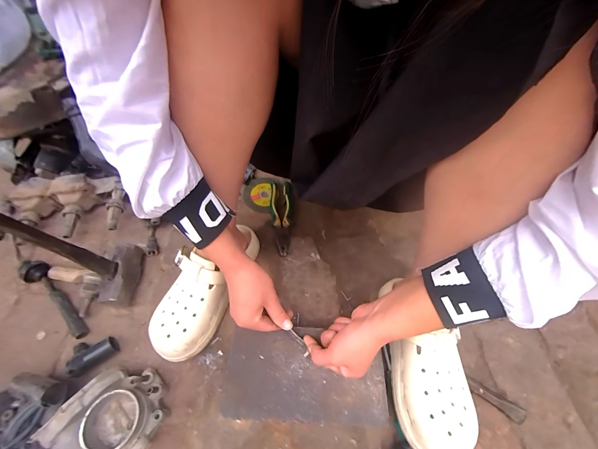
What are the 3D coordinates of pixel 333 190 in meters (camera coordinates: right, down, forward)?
(0.045, -0.044, 0.328)

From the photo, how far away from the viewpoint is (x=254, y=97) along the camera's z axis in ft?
0.863

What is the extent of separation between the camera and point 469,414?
13.14 inches

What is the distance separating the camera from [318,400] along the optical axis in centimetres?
34.9

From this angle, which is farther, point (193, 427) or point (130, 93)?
point (193, 427)

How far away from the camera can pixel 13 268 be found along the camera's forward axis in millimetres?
477

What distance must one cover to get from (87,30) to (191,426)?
18.65 inches

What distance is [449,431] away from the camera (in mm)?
313

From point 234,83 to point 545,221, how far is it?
0.988 ft

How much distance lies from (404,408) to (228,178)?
1.297 feet

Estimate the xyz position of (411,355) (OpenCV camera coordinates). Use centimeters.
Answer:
(16.2, 18.9, 36.7)

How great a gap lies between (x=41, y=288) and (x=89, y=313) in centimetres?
11.0

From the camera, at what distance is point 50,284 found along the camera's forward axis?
452 mm

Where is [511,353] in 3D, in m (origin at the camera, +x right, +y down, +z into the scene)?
(0.372, 0.225, 0.446)

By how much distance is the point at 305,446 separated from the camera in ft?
1.207

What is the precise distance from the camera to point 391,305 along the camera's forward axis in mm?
302

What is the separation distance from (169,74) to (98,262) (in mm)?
339

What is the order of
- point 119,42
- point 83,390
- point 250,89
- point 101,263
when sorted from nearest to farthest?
point 119,42
point 250,89
point 83,390
point 101,263

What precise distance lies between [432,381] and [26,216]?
0.762m

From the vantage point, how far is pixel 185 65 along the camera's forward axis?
0.224m

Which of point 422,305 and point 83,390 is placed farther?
point 83,390

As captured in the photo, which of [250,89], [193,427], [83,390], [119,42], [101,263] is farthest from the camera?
[101,263]

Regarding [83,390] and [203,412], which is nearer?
[83,390]
